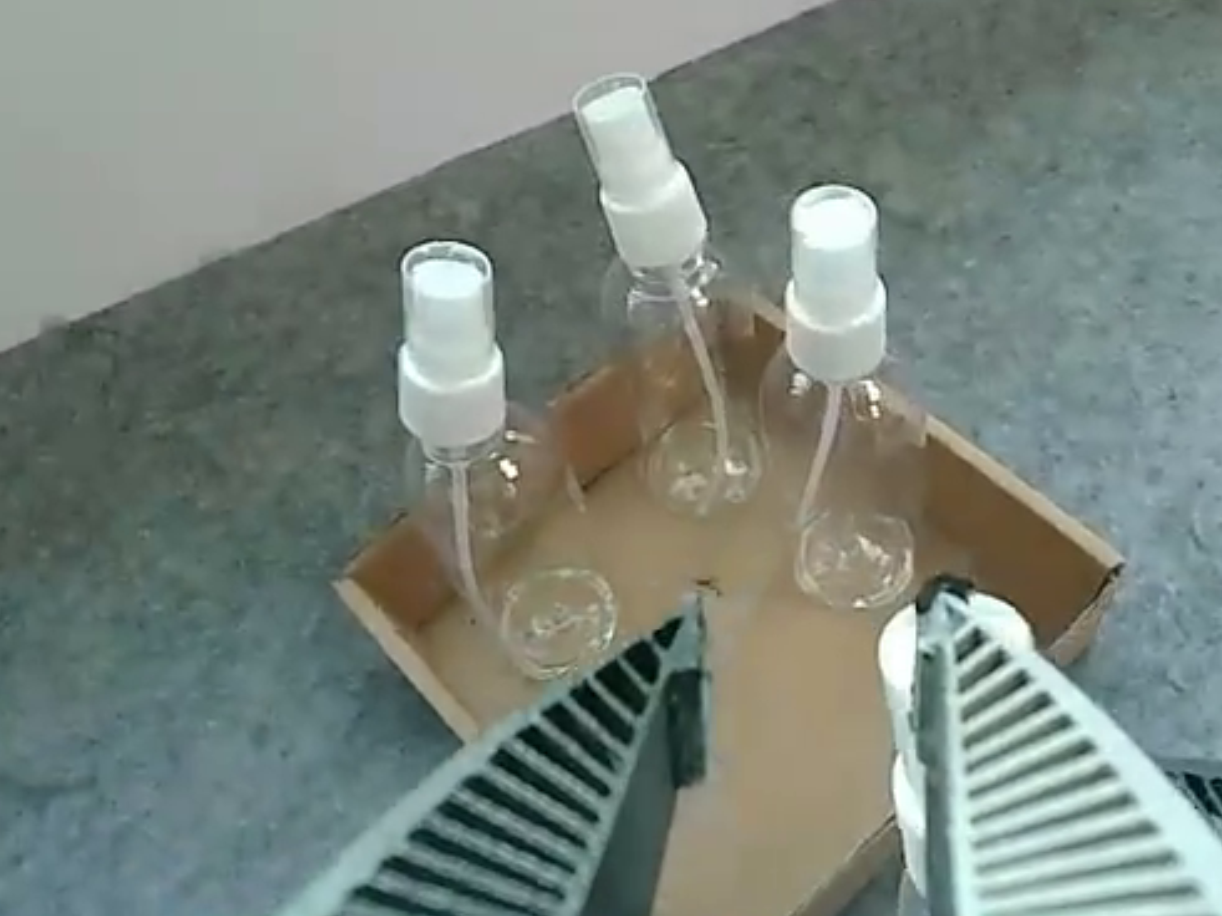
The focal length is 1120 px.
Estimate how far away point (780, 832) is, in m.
0.30
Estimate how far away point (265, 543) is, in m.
0.37
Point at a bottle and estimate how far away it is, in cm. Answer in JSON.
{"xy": [491, 481], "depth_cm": 26.9}
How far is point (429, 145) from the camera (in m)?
0.47
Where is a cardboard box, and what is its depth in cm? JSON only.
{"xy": [782, 832], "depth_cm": 30.2}
